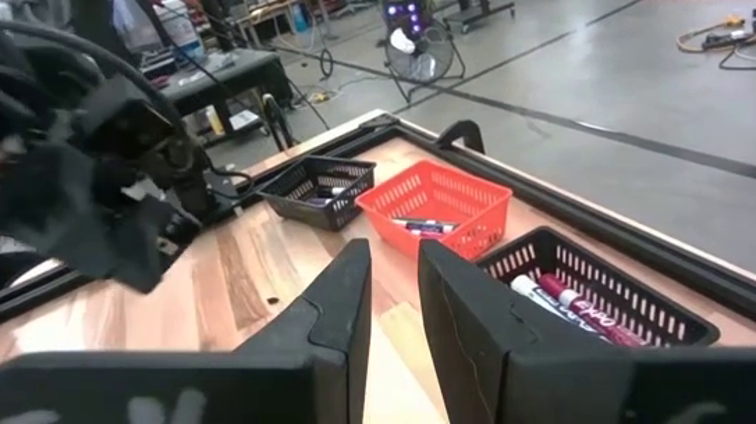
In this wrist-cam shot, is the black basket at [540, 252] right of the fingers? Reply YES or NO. YES.
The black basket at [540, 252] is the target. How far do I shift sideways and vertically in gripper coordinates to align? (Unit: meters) The gripper should go 0.16 m right and 0.15 m down.
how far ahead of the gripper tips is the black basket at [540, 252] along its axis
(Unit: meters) Looks like 0.26 m.
